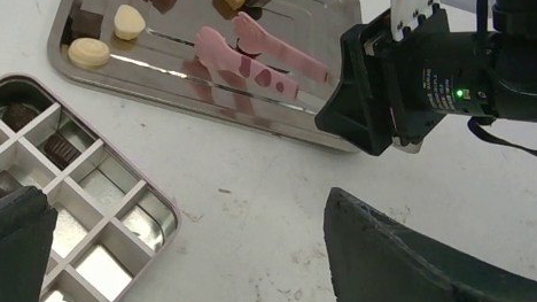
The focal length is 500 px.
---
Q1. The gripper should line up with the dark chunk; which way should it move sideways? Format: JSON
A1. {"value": "left"}

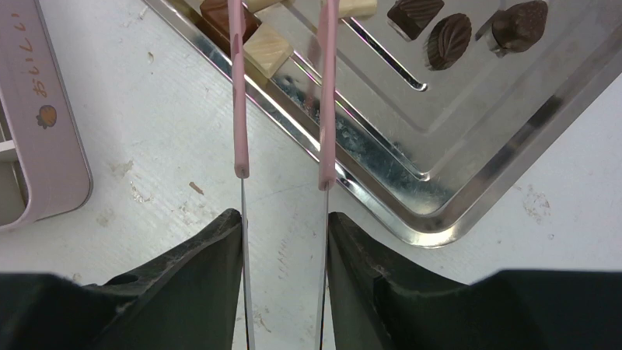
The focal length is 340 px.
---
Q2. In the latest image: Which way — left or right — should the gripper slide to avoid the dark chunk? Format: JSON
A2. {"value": "left"}

